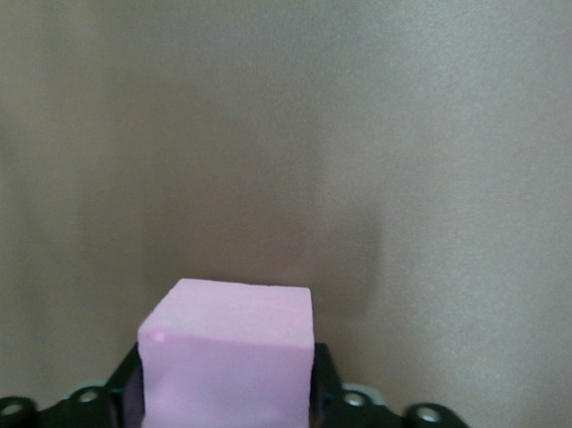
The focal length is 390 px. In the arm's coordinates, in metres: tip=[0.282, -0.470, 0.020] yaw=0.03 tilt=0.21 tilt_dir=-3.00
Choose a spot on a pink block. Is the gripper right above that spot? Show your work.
Pink block: at (228, 368)
Spot straight below the gripper: (232, 373)
Error right in the picture ≈ 0.010 m
Error up in the picture ≈ 0.019 m
Picture right, in the arm's axes = (cos(yaw), sin(yaw)) = (cos(0.03), sin(0.03)) = (1.000, 0.030)
Picture up, in the arm's axes = (-sin(yaw), cos(yaw)) = (-0.030, 1.000)
Move = error right × picture right + error up × picture up = 0.010 × (1.000, 0.030) + 0.019 × (-0.030, 1.000) = (0.009, 0.019) m
New position = tip + move = (0.282, -0.470) + (0.009, 0.019) = (0.291, -0.451) m
Distance to move = √(0.009² + 0.019²) = 0.021 m
Lined up (within 0.02 m)? 0.021 ≥ 0.02, so no
